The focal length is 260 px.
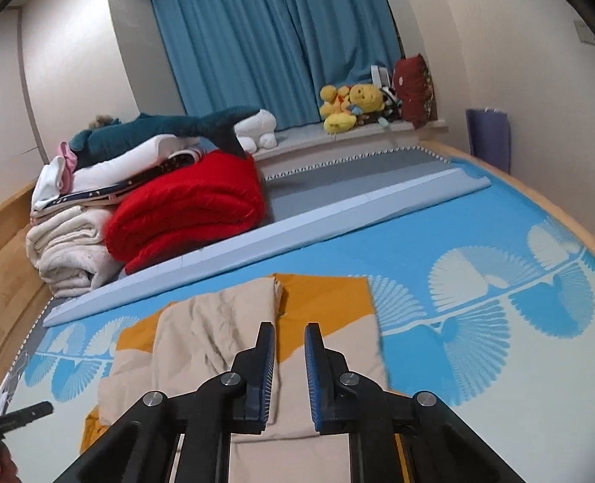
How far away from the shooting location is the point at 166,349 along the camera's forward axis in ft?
1.361

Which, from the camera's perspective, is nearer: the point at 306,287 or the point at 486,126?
the point at 306,287

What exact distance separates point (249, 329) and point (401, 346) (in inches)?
10.36

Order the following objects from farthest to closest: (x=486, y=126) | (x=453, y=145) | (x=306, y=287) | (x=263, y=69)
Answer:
(x=263, y=69)
(x=453, y=145)
(x=486, y=126)
(x=306, y=287)

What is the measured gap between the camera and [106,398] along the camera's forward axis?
319mm

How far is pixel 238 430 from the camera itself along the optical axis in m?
0.061

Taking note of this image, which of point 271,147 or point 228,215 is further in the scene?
point 271,147

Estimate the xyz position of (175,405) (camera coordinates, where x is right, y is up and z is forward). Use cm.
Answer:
(-4.0, -5.3, 6.4)

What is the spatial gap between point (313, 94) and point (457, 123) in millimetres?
1024

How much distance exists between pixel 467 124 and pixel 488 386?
1.140 meters

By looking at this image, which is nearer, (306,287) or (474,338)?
(474,338)

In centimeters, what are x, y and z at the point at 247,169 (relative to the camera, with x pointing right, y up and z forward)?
(-17.7, 26.2, 88.7)

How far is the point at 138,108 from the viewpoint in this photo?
983mm

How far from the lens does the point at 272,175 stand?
122.4cm

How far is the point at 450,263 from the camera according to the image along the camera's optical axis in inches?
17.78

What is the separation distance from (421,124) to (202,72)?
150.1cm

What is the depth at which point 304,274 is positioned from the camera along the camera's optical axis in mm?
537

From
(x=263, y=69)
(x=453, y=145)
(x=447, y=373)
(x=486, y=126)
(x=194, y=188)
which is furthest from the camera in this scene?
(x=263, y=69)

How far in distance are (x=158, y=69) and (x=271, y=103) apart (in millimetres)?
846

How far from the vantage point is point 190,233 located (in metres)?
0.759

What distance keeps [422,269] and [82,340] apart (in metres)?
0.952

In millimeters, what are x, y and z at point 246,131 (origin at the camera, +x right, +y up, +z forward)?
(-246, 548, 1167)

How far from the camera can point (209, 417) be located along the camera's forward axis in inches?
2.23
